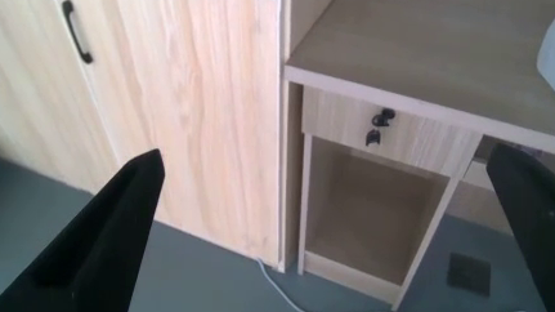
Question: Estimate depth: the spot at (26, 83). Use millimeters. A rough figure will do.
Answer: Depth: 861 millimetres.

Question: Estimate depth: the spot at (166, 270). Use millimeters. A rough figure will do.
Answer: Depth: 1001 millimetres.

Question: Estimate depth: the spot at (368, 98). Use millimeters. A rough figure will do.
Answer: Depth: 574 millimetres.

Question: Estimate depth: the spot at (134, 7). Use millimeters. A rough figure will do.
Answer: Depth: 631 millimetres.

